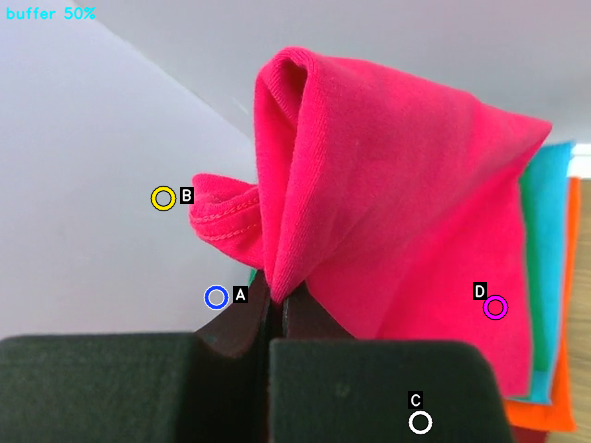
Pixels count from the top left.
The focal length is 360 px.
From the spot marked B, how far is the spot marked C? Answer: about 41.2 cm
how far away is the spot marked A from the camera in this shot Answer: about 49.0 cm
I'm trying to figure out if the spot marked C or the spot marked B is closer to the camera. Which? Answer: the spot marked C
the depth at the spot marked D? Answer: about 23.0 cm
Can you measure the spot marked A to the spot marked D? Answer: about 35.5 cm
